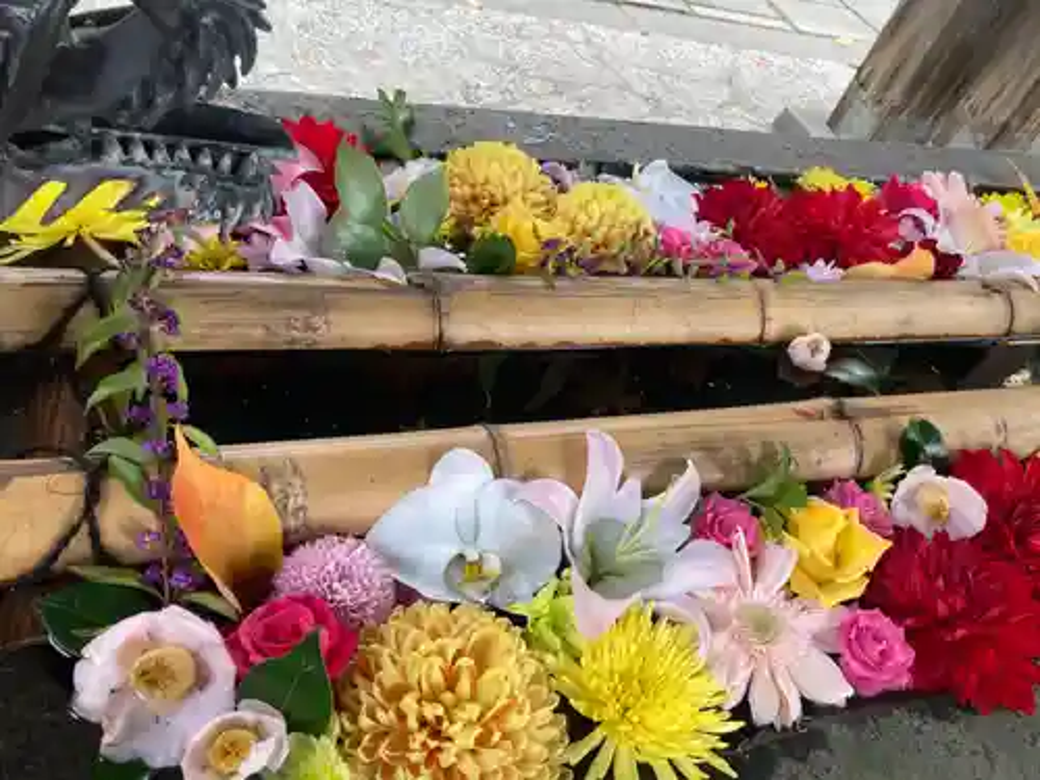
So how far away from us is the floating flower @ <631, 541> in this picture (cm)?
About 76.8 centimeters

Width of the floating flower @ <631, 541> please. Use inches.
About 3.8 inches

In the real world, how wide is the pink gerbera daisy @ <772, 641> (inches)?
About 3.3 inches

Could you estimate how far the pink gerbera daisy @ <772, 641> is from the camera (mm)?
About 791 millimeters

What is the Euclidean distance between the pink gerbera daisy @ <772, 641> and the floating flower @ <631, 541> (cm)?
About 8.3 centimeters

